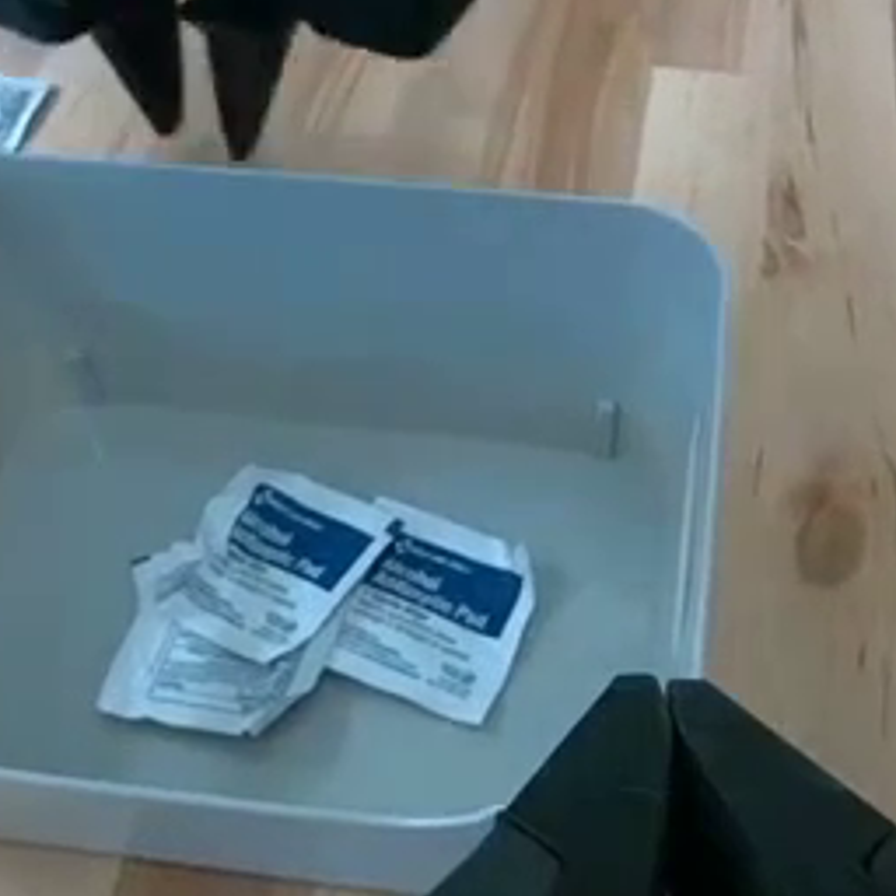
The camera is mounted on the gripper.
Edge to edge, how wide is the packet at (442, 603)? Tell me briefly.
About 0.04 metres across.

